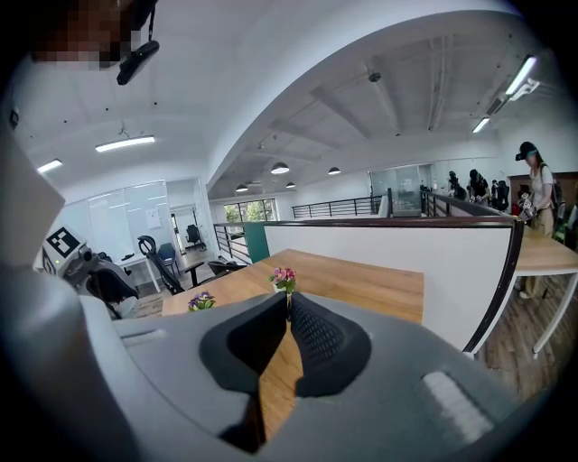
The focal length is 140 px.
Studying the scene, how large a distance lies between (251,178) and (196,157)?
9.966ft

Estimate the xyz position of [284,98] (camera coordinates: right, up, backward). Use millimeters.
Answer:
(-41, 1148, -965)

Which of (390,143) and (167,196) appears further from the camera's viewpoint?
(390,143)

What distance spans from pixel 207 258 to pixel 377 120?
6689 mm

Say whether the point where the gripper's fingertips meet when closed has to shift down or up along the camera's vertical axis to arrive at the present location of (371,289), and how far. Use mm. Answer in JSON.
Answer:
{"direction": "down", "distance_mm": 216}

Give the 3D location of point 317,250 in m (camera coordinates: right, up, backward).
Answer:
(0.201, -0.175, -0.961)

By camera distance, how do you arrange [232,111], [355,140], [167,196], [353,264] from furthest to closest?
[355,140] > [167,196] > [232,111] > [353,264]

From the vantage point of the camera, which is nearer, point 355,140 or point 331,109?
point 331,109

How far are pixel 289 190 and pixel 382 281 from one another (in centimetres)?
642.0

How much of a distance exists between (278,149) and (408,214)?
5256 millimetres

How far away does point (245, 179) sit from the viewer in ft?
18.910

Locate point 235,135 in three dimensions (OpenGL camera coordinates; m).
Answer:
(-0.750, 1.251, -1.616)

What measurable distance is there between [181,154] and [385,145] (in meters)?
6.413

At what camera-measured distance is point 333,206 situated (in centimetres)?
605.9

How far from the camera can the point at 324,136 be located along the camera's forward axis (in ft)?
13.726

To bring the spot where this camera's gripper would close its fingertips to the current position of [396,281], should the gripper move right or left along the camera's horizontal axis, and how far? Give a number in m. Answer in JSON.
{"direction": "right", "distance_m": 0.486}

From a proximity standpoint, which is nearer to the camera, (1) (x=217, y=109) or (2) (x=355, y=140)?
(1) (x=217, y=109)

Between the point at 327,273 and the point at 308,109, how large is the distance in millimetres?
3756

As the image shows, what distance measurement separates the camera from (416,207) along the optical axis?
147.98 inches

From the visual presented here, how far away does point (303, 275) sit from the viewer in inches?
28.50

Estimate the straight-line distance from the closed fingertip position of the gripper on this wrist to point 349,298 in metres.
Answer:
0.509

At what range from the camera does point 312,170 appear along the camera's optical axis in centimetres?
616.5

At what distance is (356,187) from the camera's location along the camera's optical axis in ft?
16.945

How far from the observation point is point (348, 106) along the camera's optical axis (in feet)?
8.691

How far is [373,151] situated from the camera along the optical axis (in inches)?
169.21

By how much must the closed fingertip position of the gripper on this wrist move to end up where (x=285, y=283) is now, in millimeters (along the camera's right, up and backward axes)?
(-8, -178, -415)

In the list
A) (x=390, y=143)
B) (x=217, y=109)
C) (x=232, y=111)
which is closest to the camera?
(x=232, y=111)
